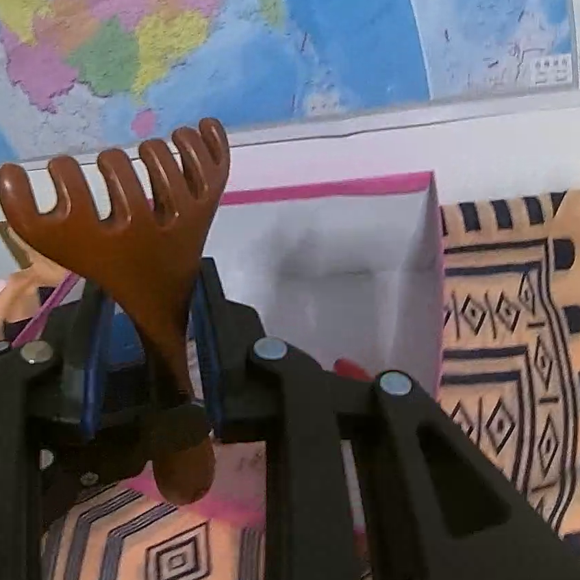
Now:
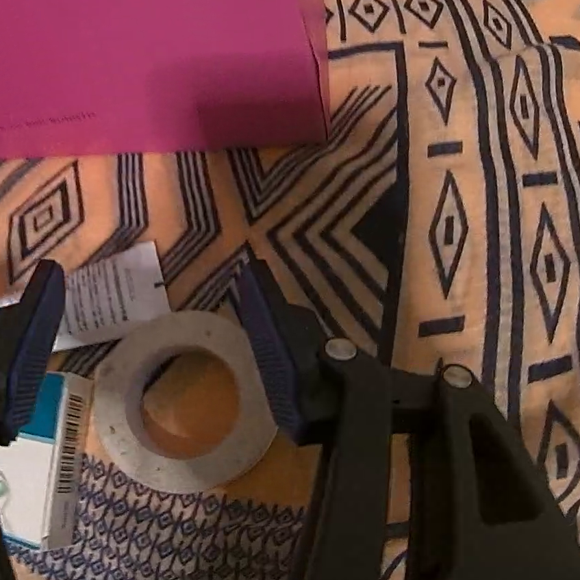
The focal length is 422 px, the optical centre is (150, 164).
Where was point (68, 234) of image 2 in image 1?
[198, 579]
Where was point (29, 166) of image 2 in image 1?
[167, 510]
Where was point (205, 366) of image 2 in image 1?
out of view
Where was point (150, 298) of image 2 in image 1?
out of view
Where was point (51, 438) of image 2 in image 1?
out of view
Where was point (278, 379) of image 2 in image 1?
on the gripper
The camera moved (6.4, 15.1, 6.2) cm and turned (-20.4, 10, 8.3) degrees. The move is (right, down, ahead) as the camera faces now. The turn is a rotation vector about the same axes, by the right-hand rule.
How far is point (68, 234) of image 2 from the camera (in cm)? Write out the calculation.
Match in image 1: (198, 579)
Lens distortion: too large to triangulate
Estimated depth: about 19.0 cm
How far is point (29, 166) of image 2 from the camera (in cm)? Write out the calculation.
Match in image 1: (167, 510)
Lens distortion: too large to triangulate
Estimated depth: about 23.6 cm
